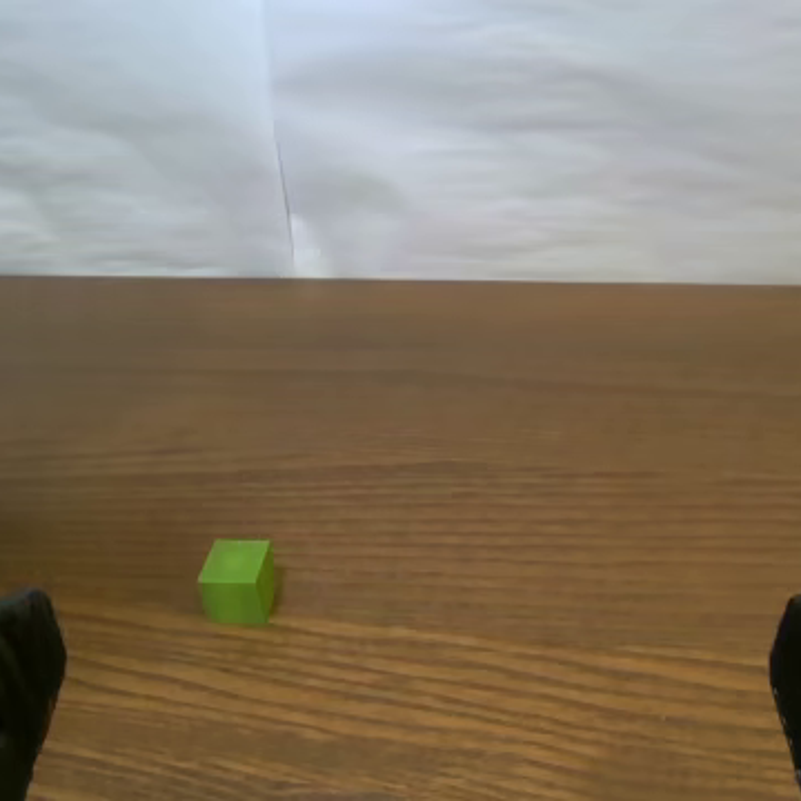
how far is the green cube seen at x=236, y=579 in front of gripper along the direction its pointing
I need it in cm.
17.2
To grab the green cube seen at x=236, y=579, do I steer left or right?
left
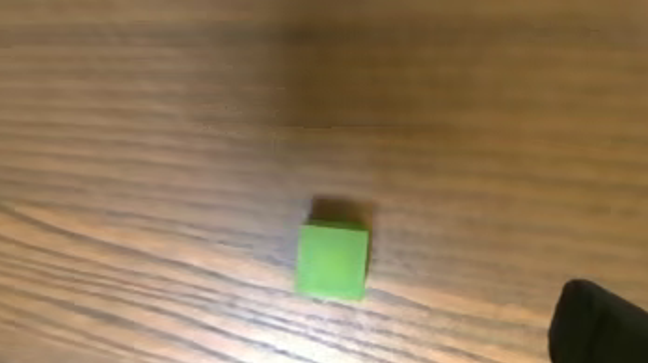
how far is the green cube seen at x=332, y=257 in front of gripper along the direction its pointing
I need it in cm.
11.5
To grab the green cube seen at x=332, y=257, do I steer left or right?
right
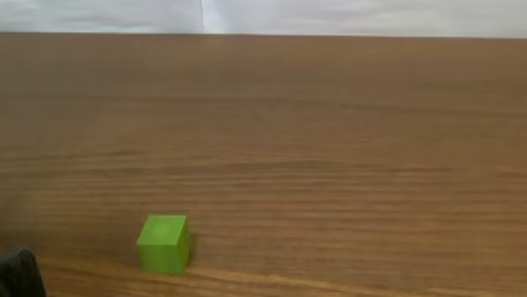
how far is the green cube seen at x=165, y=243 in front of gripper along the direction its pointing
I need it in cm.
17.1
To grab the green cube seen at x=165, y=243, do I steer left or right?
left
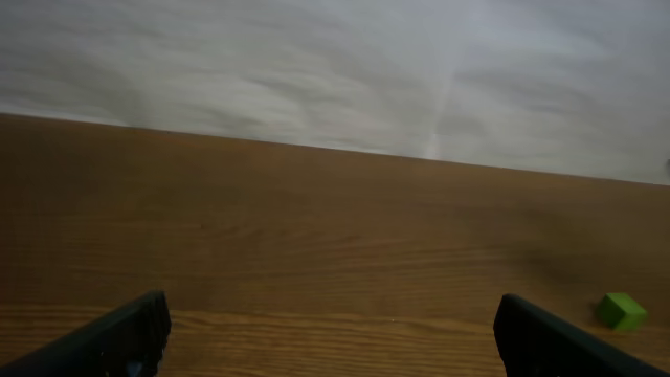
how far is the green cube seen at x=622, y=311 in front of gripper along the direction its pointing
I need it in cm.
19.9
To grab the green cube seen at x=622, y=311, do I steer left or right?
right
